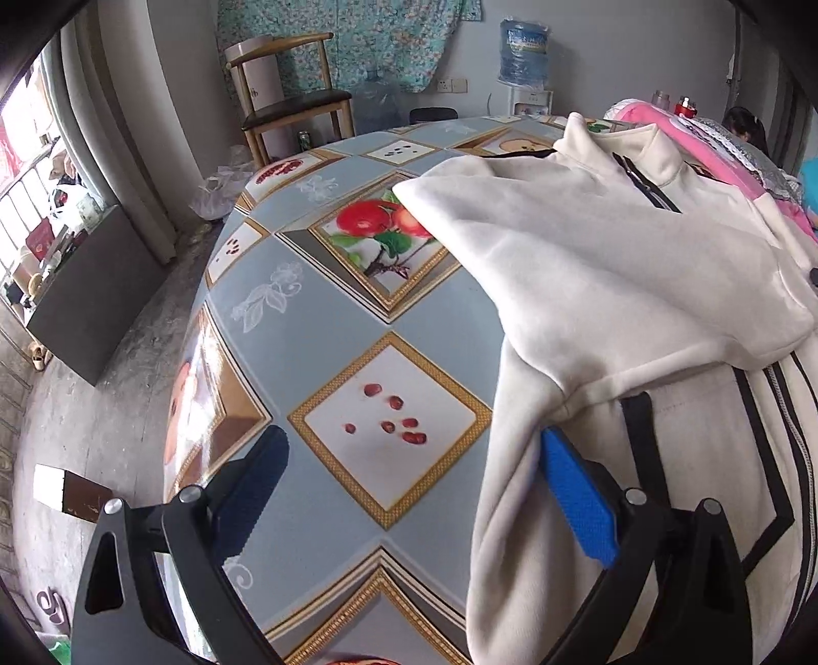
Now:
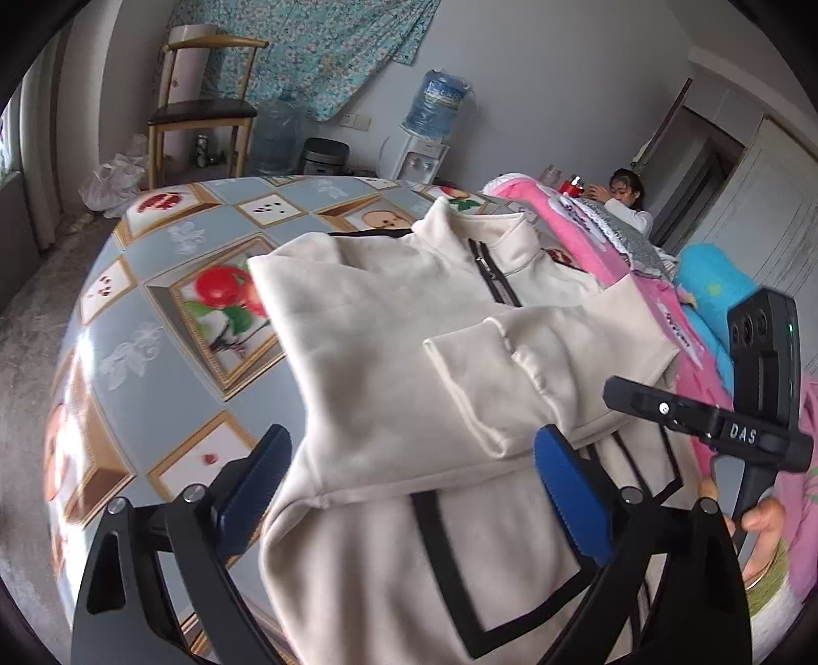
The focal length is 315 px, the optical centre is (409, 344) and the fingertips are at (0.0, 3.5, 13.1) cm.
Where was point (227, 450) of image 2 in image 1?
[394, 378]
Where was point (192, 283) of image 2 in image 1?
[333, 220]
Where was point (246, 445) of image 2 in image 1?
[421, 367]
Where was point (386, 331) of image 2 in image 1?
[564, 232]
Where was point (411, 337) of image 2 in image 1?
[592, 237]
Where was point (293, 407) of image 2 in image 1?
[477, 319]
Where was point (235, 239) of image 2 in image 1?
[372, 179]
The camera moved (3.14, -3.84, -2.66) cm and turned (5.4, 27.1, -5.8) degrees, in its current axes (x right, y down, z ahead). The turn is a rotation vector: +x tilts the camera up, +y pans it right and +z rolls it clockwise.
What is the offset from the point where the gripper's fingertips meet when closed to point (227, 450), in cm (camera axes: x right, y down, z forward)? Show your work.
Same point in image 1: (394, 378)
Lens distortion: too large to triangulate
Depth ≈ 15.9 cm
Right of the camera ≈ -11.0 cm
Down from the camera ≈ 6.4 cm
Offset = (right, down, depth) - fingertips = (-11.0, 6.4, 15.9) - (0.0, 3.5, 13.1) = (-11.0, 2.9, 2.8) cm
Between the fingers? no
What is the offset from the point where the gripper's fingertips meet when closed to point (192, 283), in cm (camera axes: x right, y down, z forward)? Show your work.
Same point in image 1: (333, 220)
Lens distortion: large, but it mostly cancels out here
Without the rotation = (333, 220) rotated by (-5.4, -27.1, 5.8) degrees = (163, 209)
Parallax in y = 209 - 283 = -74 px
Pixels from centre = 209 - 344 = -135 px
Depth = (focal length × move down - pixels from centre × move ahead) / parallax = (315 × (-3.84) - (-135) × (-2.66)) / (-74) = (-1209.6 - 359.1) / (-74) = -1568.7 / (-74) = 21.2 cm
Right of the camera ≈ -17.9 cm
Down from the camera ≈ -5.0 cm
Offset = (right, down, depth) - fingertips = (-17.9, -5.0, 21.2) - (0.0, 3.5, 13.1) = (-17.9, -8.5, 8.1) cm
Between the fingers? no
